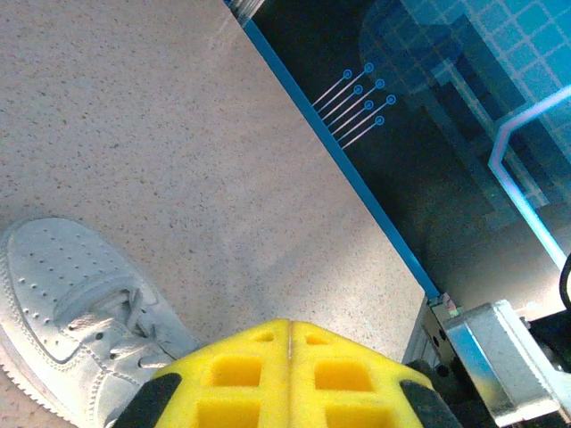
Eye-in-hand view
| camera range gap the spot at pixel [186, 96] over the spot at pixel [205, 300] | 4.9 in |
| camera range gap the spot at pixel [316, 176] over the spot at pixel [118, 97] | 8.3 in |
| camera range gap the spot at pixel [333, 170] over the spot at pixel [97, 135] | 11.9 in |
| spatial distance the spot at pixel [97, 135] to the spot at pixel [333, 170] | 16.0 in |
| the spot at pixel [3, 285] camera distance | 7.6 in |
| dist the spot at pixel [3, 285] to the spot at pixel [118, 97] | 9.7 in |
